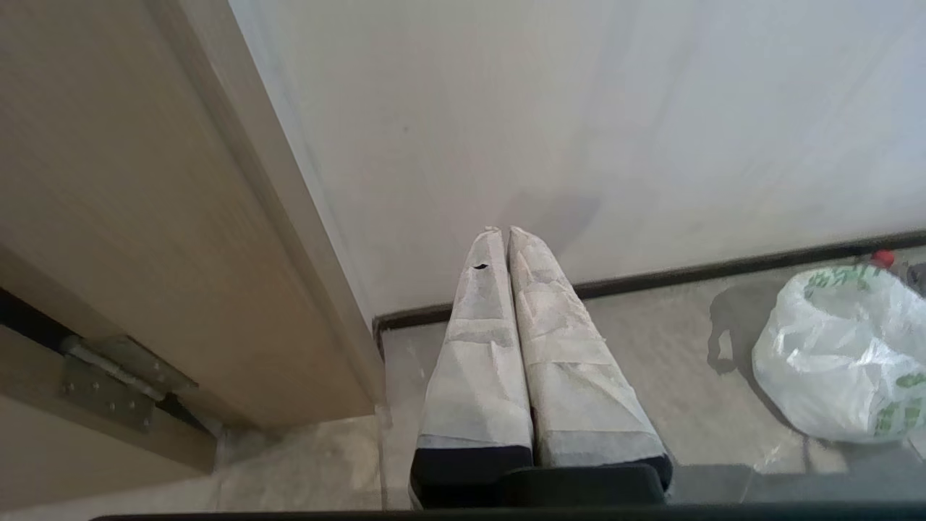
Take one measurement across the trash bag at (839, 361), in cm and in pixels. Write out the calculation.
Real size ≈ 26.0 cm
Opposite edges: (839, 267), (839, 440)
Apparent size = 440 - 267 = 173 px
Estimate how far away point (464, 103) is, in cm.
49.5
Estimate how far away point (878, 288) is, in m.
0.700
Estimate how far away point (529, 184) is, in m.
0.614
